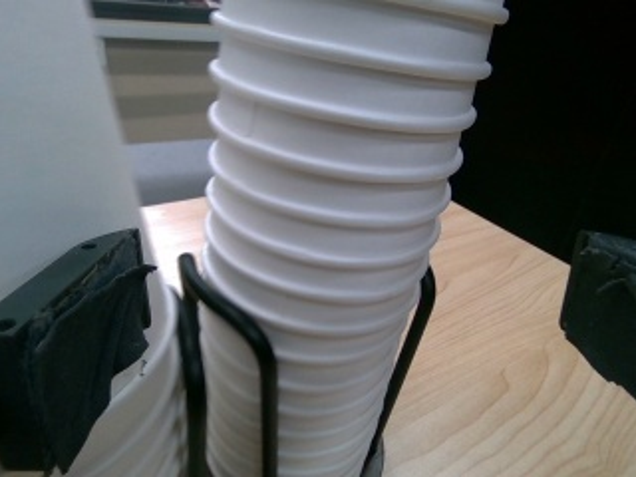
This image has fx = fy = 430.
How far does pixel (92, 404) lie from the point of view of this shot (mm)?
72 millimetres
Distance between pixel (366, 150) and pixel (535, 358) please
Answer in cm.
28.6 centimetres
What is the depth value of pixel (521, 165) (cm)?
118.5 centimetres
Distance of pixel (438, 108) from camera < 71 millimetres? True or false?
False
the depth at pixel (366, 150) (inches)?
4.5 inches
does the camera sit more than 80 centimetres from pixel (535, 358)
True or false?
False
